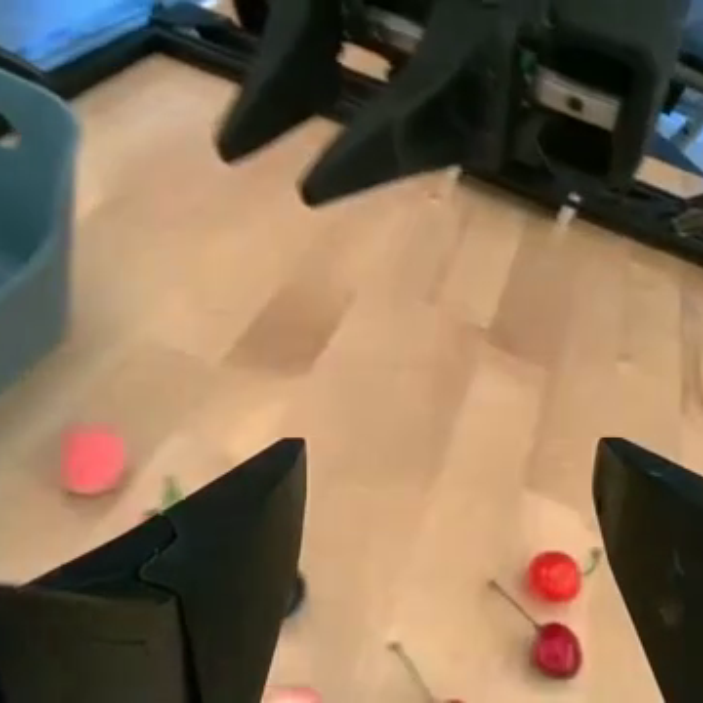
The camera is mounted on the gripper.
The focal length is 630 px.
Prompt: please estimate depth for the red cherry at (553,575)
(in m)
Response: 0.307 meters

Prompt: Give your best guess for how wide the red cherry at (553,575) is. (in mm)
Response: 25 millimeters

